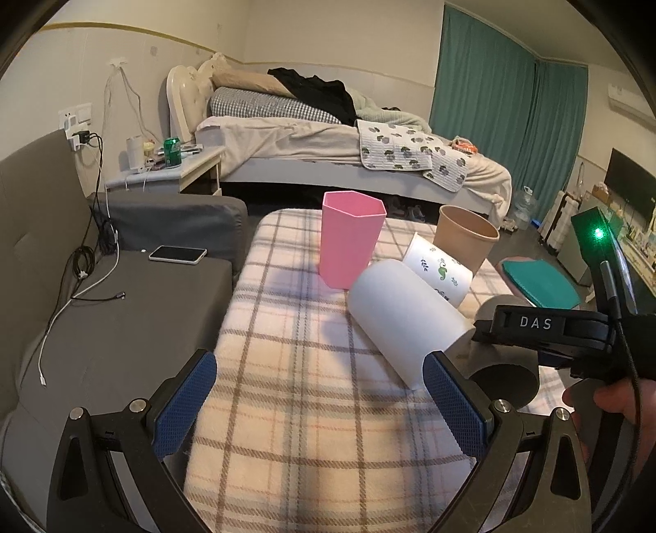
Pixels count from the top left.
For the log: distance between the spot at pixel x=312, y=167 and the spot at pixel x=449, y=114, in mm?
Roughly 2264 mm.
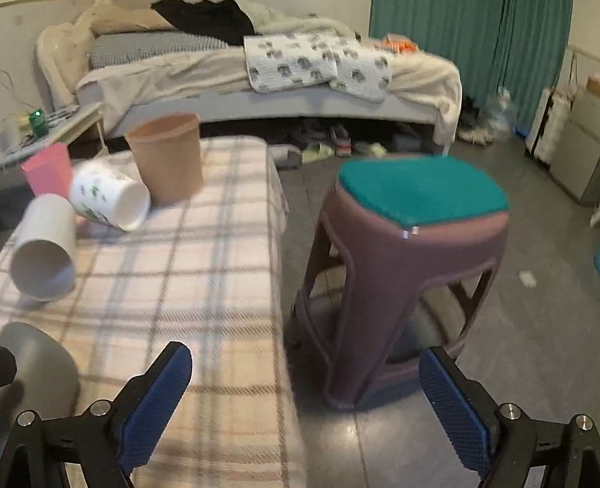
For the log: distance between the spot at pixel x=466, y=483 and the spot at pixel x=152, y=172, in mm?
Roughly 846 mm.
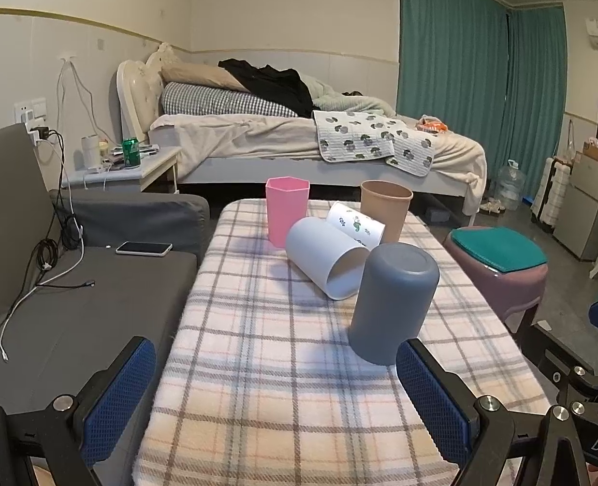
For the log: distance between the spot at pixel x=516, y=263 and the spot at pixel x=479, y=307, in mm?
Roughly 328 mm.
